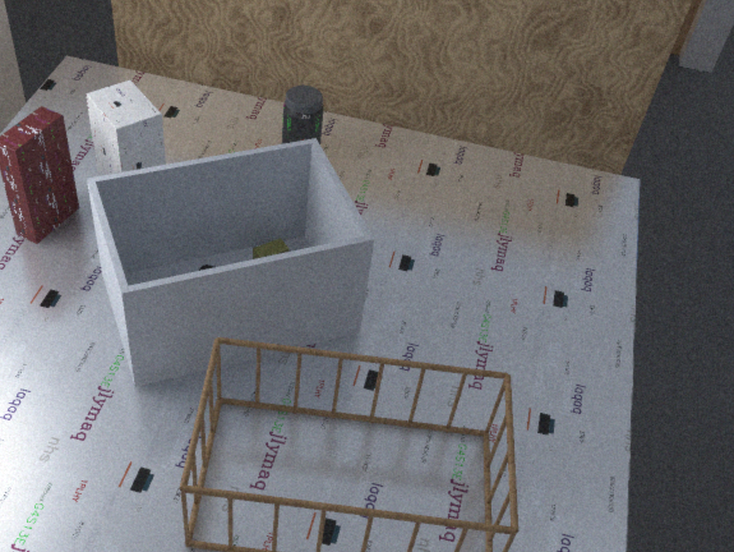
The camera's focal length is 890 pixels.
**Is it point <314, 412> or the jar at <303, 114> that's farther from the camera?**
the jar at <303, 114>

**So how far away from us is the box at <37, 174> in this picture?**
116.7 cm

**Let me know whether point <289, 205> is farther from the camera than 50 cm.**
yes

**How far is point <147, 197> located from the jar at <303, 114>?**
31.1 cm

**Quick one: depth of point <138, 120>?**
117.8 cm

